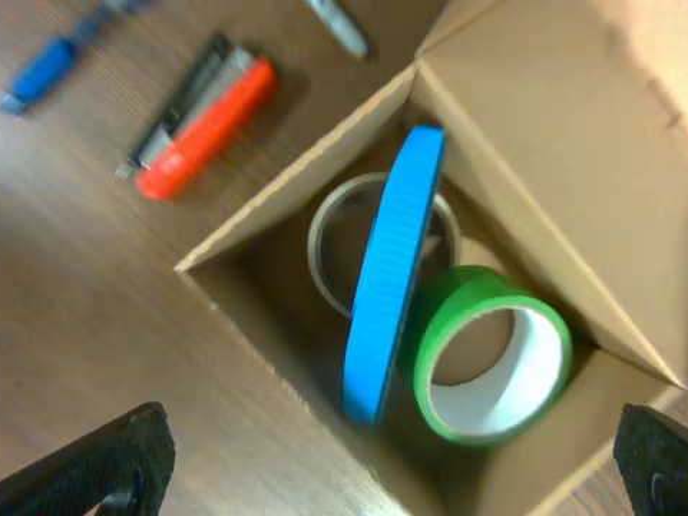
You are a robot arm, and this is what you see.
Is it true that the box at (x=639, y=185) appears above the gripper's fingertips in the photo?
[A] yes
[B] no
[A]
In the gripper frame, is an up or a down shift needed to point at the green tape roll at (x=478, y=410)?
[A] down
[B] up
[A]
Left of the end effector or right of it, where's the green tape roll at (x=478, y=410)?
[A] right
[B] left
[A]
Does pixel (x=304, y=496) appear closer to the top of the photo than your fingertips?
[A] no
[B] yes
[A]
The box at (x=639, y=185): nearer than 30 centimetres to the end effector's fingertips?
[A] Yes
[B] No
[A]
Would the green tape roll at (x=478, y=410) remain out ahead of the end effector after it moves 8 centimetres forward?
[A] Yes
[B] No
[A]
